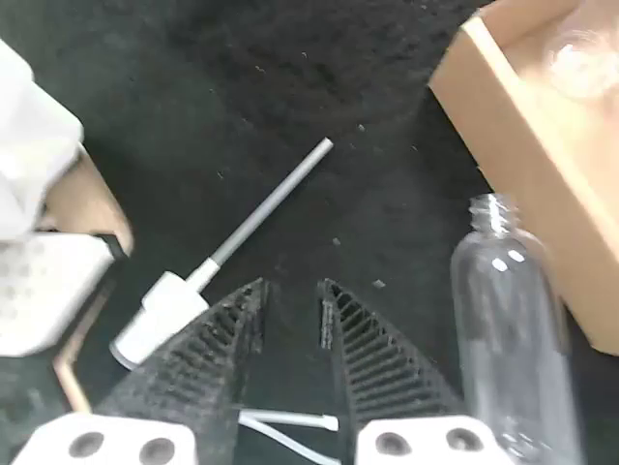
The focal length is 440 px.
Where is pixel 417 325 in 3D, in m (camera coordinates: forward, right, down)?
(0.206, 0.053, 0.045)

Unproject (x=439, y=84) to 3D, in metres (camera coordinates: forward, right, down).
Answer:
(0.209, 0.064, -0.068)

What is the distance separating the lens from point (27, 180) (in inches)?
7.21

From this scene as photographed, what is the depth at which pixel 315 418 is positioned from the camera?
0.199 metres

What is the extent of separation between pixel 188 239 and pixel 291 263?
0.051 metres

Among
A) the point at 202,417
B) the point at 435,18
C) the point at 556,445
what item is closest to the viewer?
the point at 202,417

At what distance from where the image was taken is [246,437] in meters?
0.197

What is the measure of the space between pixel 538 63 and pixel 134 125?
7.99 inches

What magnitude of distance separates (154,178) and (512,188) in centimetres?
16.7

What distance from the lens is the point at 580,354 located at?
20.6 centimetres

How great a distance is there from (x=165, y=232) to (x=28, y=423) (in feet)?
0.346

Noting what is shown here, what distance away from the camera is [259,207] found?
21.0cm

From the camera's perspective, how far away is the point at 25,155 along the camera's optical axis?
18.2cm

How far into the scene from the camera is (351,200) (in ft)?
0.695

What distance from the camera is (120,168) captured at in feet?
0.694

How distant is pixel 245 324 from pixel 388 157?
5.10 inches

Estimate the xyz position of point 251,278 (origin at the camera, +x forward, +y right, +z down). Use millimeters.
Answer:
(207, -25, 24)

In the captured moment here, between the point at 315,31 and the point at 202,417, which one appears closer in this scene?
the point at 202,417

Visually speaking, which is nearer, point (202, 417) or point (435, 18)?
point (202, 417)

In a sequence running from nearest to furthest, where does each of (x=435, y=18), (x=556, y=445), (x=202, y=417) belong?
1. (x=202, y=417)
2. (x=556, y=445)
3. (x=435, y=18)

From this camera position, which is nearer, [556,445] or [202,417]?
[202,417]

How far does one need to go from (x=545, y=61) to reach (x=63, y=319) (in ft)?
0.864

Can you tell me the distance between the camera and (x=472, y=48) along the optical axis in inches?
6.88
